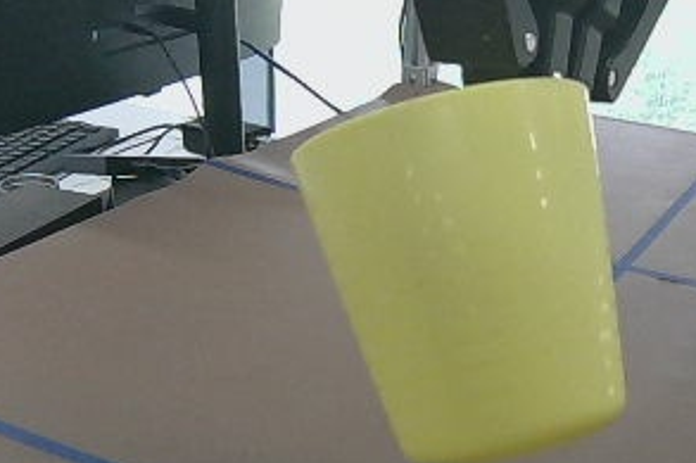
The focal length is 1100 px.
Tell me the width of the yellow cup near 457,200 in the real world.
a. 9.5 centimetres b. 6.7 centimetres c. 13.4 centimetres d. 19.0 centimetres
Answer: b
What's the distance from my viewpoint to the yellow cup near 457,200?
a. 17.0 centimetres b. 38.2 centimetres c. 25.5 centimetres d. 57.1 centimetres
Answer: c
